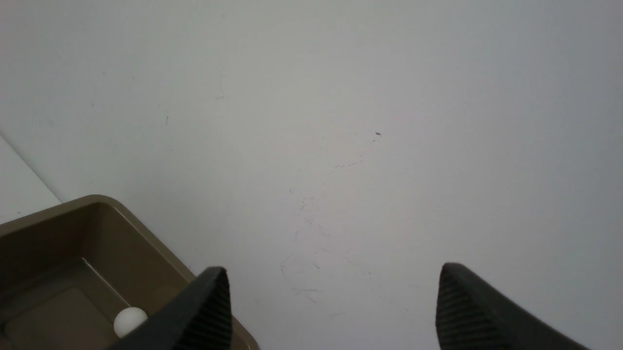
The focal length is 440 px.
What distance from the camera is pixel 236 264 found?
1.808 feet

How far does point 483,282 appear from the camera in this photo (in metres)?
0.103

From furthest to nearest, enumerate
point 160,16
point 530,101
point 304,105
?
point 160,16, point 304,105, point 530,101

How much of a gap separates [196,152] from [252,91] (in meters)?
0.110

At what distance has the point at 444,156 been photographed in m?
0.419

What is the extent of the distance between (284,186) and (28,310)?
0.331m

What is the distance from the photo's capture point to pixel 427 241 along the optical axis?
0.447 meters

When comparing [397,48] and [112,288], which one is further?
[112,288]

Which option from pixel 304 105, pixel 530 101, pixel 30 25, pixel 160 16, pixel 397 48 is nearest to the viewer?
pixel 530 101

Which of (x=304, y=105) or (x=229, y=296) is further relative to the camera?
(x=304, y=105)

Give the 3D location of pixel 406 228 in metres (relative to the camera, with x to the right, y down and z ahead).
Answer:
(0.087, 0.047, 0.452)

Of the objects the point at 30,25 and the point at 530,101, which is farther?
the point at 30,25

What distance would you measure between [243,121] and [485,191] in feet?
0.869

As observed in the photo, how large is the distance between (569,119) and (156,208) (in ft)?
1.574

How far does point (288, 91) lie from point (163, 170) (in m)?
0.206

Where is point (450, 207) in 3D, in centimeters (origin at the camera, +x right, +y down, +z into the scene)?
(12.6, 2.4, 42.9)

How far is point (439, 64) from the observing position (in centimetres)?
39.9

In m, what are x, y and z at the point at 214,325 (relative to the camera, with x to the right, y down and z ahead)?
(-0.024, 0.033, 0.102)

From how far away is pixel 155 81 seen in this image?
0.527 m

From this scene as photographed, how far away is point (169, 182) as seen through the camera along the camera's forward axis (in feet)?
1.836

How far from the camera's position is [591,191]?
0.378 meters

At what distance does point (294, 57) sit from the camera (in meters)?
0.451

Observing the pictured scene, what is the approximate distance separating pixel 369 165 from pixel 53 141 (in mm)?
460
